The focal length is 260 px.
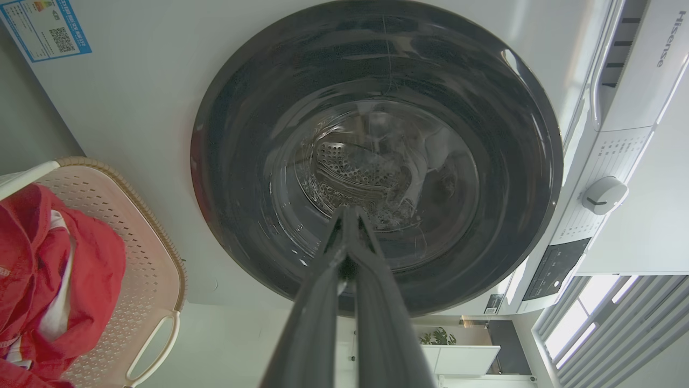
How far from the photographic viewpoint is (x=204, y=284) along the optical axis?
1.851ft

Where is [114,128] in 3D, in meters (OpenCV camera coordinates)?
(-0.331, -0.109, 0.360)

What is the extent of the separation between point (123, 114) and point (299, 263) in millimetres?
344

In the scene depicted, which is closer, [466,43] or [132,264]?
[466,43]

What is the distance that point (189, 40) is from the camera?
287 millimetres

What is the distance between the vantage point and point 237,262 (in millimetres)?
434

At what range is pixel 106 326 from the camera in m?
0.36

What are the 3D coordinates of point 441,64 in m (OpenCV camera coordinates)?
(0.096, -0.141, 0.259)

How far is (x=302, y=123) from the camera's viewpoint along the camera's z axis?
34.1cm

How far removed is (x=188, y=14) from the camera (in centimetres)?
27.2

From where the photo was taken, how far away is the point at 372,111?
1.085ft

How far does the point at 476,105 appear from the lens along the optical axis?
28.0cm

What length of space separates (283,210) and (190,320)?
507 millimetres

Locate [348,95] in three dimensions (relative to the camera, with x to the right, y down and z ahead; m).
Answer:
(0.004, -0.131, 0.310)

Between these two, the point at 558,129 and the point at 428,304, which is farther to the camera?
the point at 428,304

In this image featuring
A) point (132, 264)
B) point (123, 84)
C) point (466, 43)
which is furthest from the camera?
point (132, 264)

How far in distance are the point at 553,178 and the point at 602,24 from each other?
0.16 meters

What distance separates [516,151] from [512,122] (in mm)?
37

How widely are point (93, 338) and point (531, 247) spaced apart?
0.62m

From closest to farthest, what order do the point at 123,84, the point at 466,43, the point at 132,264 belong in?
the point at 466,43 → the point at 123,84 → the point at 132,264

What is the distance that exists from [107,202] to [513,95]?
52.7 centimetres

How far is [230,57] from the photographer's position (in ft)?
0.89

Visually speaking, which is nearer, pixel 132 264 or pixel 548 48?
pixel 548 48
